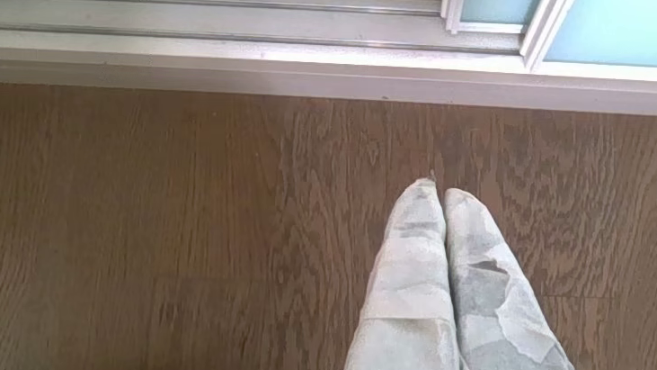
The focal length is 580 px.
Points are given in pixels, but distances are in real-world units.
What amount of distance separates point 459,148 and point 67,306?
469 mm

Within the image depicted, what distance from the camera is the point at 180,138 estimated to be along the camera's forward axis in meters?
0.694

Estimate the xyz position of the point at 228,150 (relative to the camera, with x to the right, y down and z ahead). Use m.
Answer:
(-0.112, -0.038, 0.685)

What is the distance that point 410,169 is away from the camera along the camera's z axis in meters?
0.661

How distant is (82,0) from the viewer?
2.211 ft

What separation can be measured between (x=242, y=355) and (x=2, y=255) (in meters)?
0.294

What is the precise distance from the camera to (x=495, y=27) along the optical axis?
605 millimetres

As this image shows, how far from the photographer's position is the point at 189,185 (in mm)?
678

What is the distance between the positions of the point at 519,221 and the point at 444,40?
0.701ft

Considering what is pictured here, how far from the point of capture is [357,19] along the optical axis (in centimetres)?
64.2

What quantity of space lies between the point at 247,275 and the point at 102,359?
7.00 inches

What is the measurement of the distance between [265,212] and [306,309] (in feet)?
0.386

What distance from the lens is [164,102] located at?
708 mm

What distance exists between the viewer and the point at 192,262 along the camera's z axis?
2.148ft

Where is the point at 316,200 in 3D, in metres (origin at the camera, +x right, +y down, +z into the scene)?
(-0.011, 0.018, 0.659)

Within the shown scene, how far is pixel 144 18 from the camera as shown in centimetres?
66.3

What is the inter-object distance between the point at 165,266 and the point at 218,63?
9.07 inches

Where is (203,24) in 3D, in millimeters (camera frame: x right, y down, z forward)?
(-132, -171, 656)
